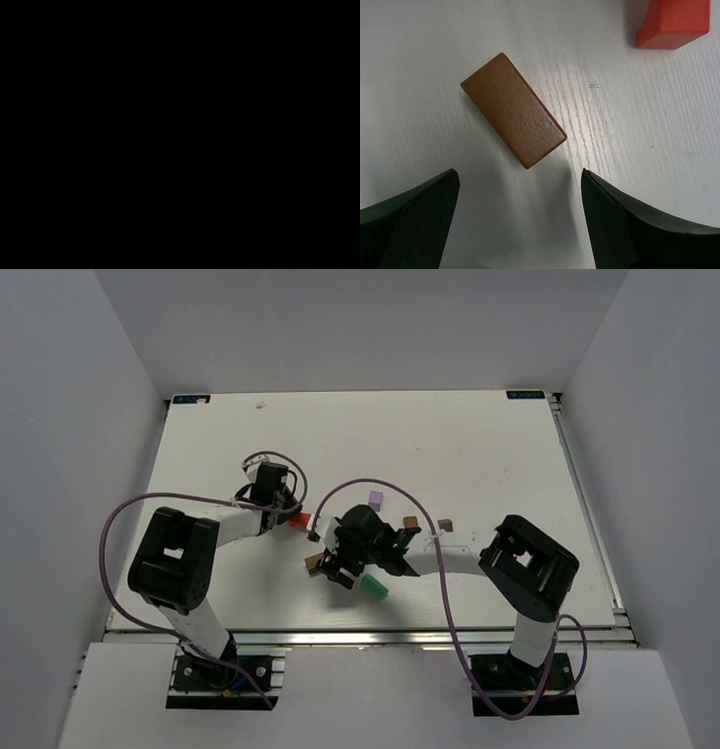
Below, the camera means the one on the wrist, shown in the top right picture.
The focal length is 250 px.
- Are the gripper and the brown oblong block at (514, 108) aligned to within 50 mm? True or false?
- true
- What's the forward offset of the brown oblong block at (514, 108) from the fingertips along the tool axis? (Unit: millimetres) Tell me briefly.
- 21 mm more.
